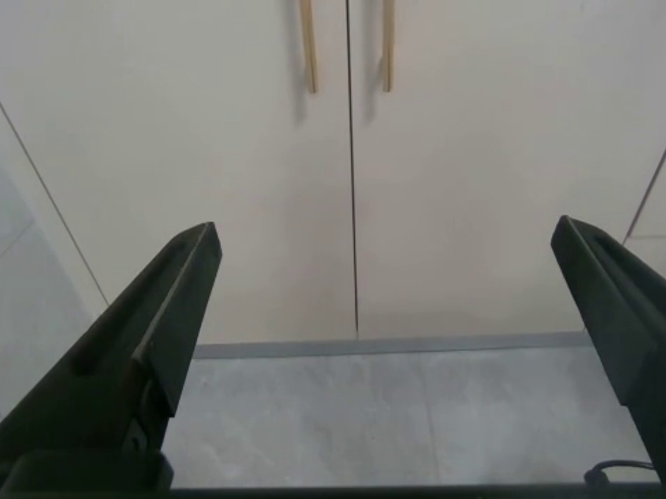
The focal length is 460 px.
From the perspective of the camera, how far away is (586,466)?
707 mm

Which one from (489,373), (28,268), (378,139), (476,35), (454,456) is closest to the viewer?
(476,35)

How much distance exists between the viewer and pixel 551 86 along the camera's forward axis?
50.8 cm

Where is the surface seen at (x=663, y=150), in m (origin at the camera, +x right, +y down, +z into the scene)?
(0.428, -0.129, 0.555)

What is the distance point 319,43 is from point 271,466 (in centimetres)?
65.3

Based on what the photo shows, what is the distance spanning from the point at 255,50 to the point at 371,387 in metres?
0.62

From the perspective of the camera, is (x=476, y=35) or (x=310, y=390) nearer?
(x=476, y=35)

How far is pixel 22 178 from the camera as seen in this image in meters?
0.60

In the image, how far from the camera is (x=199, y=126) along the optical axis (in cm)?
55.1

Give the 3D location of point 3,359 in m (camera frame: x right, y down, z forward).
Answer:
(-0.416, 0.140, 0.578)

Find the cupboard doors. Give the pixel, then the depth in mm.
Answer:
(357, 153), 570 mm

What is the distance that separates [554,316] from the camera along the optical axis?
760mm

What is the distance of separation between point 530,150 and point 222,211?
416 mm

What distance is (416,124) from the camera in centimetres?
54.4

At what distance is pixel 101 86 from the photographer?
52.0cm

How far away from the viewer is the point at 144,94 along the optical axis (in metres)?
0.53

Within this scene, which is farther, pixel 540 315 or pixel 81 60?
pixel 540 315

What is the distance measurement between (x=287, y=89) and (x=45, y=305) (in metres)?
0.46
